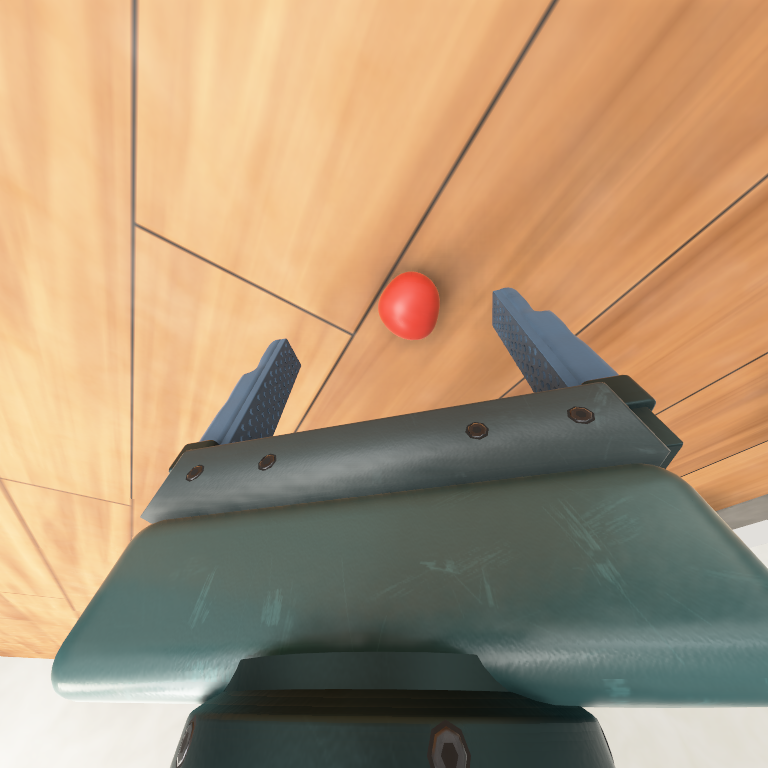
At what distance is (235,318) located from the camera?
0.179 meters

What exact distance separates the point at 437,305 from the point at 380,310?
3.1 centimetres

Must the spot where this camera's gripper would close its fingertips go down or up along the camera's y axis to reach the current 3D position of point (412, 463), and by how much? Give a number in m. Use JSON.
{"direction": "down", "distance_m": 0.045}

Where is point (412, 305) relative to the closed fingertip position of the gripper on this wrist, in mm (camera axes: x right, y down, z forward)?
(13, -12, -10)

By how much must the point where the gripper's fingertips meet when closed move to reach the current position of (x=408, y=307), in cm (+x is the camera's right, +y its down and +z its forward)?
(1.1, -1.1, -1.0)

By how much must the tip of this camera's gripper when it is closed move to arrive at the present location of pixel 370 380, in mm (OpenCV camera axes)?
(-12, 26, 63)

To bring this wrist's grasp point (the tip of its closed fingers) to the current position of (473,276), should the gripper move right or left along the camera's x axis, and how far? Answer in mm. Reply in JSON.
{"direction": "right", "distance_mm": 51}

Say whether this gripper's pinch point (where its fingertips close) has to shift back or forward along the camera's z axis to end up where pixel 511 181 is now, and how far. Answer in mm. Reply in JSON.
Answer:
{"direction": "back", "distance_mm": 18}

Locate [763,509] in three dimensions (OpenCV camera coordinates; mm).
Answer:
(2787, 922, 2000)

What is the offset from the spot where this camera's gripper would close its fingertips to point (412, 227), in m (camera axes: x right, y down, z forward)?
(0.013, -0.055, -0.005)

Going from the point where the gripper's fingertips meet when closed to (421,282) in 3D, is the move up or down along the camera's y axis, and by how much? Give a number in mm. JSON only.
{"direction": "up", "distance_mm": 24}

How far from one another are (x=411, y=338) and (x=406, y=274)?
34 mm

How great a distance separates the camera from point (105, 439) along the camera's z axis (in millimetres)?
261

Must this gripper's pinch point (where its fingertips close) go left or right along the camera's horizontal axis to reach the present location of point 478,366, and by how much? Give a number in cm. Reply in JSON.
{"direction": "right", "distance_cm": 6.9}

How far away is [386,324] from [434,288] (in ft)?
0.106

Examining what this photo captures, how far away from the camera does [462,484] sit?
0.173 feet

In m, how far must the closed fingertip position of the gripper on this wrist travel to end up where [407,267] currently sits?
0.041

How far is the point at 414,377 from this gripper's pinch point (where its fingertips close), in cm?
6.9

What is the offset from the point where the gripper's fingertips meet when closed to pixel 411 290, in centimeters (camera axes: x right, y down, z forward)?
(1.2, -1.9, -1.0)

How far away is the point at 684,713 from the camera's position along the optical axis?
2423 mm
